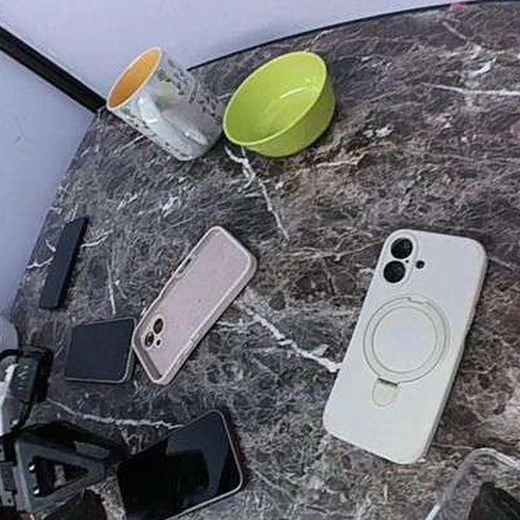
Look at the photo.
Tell me whether the soft pink case seen at (217, 269) needs to go down or up in the image to reach the green bowl seen at (282, 107).
Answer:
Up
Going by the photo, to move the white phone case seen at (398, 368) to where the soft pink case seen at (217, 269) is, would you go right or left?
Answer:
Left
Which way along the image's horizontal axis does the green bowl seen at (282, 107) need to go to meet the white phone case seen at (398, 368)? Reply with left or right.
Answer:
Right
How does the soft pink case seen at (217, 269) compare with the white phone case seen at (398, 368) in distance from the camera? Answer closer or farther.
Answer:
Farther
which direction in depth does the green bowl seen at (282, 107) travel to get to the white phone case seen at (398, 368): farther from the camera or closer to it?
Answer:
Closer
Is the white phone case seen at (398, 368) down or up from the soft pink case seen at (217, 269) as it appears in the image?
Answer:
Down
